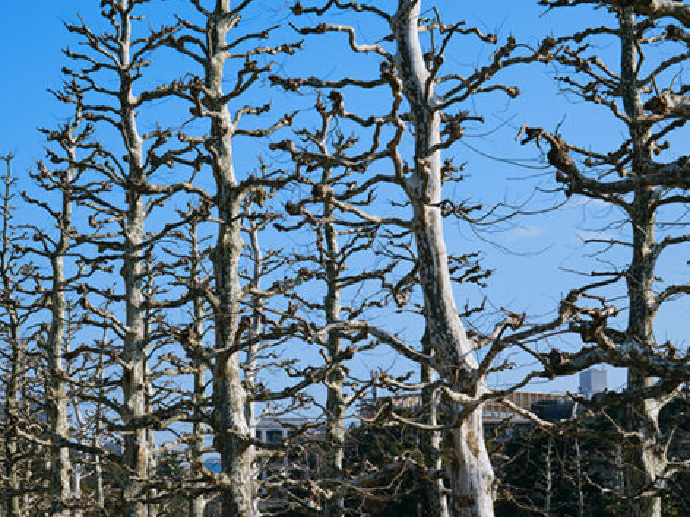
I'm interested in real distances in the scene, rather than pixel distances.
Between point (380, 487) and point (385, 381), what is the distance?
1120cm

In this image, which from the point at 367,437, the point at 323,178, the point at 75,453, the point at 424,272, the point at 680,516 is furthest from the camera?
the point at 367,437

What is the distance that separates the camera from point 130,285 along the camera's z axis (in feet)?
81.0

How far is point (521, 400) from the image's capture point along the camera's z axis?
119 feet

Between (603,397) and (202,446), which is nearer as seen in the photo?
(603,397)

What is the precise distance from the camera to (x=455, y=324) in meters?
14.1

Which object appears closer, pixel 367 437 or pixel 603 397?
pixel 603 397

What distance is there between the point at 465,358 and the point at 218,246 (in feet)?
25.5

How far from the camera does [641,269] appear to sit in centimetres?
2007

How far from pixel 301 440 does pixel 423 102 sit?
977 centimetres

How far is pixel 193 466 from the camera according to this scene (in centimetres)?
2309

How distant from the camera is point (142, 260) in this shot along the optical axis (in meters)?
25.1

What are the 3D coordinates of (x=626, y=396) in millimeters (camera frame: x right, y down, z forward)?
(2349, 1168, 9342)

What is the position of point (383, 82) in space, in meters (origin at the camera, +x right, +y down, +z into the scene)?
(0.51, -2.39, 15.12)

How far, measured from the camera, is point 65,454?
1109 inches

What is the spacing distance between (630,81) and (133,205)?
1075cm

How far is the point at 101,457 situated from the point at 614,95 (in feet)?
40.2

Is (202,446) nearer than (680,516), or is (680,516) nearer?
(202,446)

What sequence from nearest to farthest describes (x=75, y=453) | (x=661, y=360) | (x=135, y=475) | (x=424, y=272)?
(x=661, y=360) → (x=424, y=272) → (x=135, y=475) → (x=75, y=453)

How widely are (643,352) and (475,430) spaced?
211 inches

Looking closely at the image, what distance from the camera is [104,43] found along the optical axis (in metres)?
24.0

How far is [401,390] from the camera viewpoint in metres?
13.9

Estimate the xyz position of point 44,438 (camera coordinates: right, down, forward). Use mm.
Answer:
(-6844, 4110, 24179)
